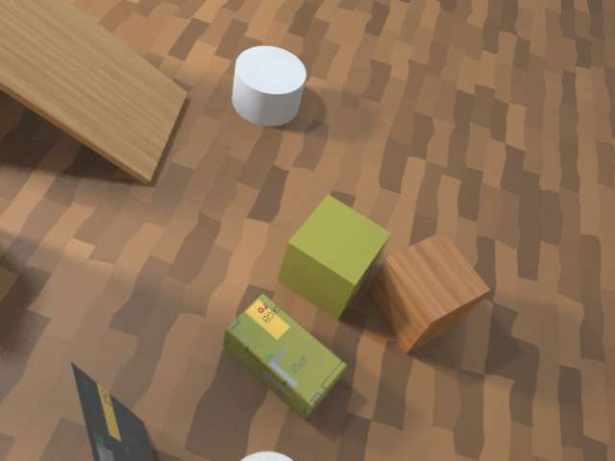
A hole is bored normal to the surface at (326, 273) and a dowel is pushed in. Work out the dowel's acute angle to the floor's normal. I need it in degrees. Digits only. 89
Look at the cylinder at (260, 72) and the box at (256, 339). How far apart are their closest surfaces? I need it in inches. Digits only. 5.0
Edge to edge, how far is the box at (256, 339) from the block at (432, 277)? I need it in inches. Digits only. 1.5
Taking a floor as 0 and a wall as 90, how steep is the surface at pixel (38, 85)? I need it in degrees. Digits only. 34
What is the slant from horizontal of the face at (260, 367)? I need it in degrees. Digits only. 89
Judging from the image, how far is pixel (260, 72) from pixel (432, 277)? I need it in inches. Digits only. 6.4
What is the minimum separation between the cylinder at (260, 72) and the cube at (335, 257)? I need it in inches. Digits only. 3.2
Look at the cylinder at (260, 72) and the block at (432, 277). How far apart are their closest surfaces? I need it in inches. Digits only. 4.8
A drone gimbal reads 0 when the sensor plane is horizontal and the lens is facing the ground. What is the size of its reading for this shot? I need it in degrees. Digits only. 36
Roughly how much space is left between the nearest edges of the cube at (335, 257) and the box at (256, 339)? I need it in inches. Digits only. 0.8
